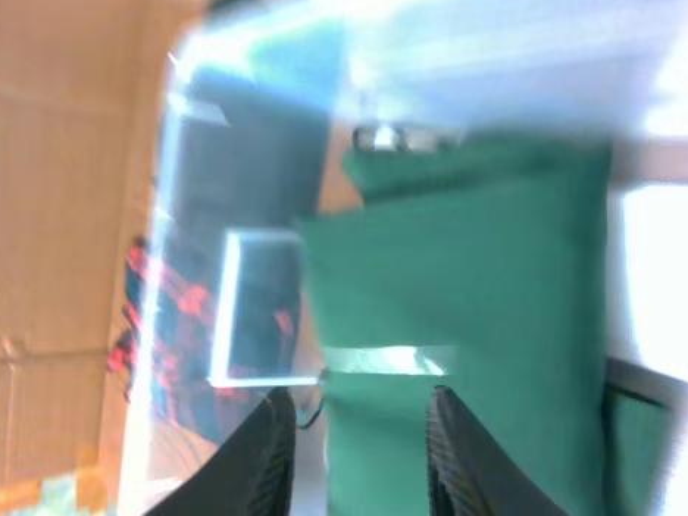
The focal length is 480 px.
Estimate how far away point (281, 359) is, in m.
0.286
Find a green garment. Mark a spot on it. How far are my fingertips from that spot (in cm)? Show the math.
Where the fingertips would meet: pixel (360, 424), depth ≈ 9.5 cm
Green garment: pixel (459, 268), depth ≈ 20.7 cm
Forward = object depth - fingertip depth = 20.7 - 9.5 = 11.2 cm
Right of the fingertips ≈ 4.2 cm
Down from the fingertips ≈ -2.7 cm
Distance = sqrt(forward^2 + right^2 + down^2) = sqrt(11.2^2 + 4.2^2 + (-2.7)^2) = 12.3 cm
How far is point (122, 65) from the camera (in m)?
0.720
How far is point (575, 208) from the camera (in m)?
0.199
